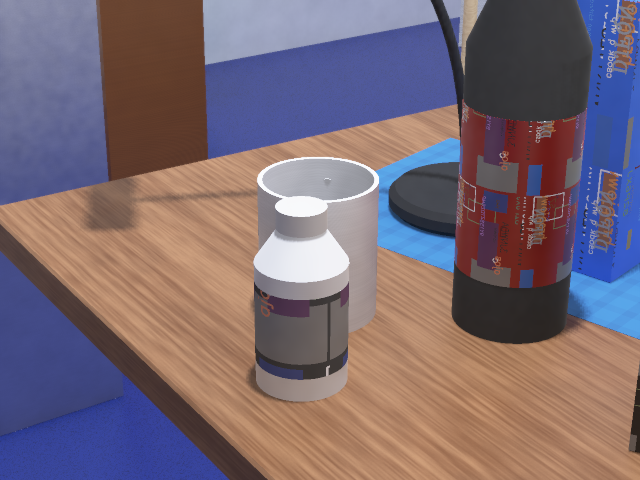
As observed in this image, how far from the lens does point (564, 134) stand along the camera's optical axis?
2.498 feet

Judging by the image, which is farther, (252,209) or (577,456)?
(252,209)

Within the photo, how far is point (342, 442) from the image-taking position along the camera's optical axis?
2.342ft

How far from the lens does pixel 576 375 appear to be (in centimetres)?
78.1

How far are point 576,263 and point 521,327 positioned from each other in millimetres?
117

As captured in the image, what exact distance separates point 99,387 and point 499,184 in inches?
70.56

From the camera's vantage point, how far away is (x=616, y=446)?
71.1 centimetres

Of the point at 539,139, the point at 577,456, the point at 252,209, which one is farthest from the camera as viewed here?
the point at 252,209

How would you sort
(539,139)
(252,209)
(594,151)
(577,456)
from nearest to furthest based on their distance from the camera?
(577,456) < (539,139) < (594,151) < (252,209)

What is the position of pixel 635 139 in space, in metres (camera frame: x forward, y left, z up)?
(0.859, -0.212, 0.068)

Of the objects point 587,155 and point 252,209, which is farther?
point 252,209

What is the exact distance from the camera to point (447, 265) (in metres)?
0.919

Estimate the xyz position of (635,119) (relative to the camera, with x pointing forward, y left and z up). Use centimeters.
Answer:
(85.1, -21.0, 8.0)

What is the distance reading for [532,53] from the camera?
73.7 centimetres

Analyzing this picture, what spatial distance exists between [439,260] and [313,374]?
0.212 m

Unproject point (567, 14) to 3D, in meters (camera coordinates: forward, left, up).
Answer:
(0.742, -0.144, 0.131)

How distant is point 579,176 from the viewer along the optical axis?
2.597 feet

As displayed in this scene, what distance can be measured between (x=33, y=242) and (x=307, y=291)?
0.311 m

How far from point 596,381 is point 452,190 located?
0.265 metres

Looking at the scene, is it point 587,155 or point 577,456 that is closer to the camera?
point 577,456

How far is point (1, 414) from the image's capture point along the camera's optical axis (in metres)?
2.350

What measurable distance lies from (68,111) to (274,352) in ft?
5.086

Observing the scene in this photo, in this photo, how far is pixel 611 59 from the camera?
2.745 feet
